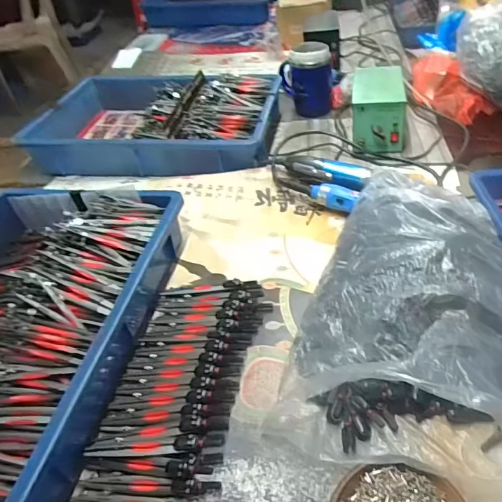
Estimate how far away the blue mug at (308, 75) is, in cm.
88.5
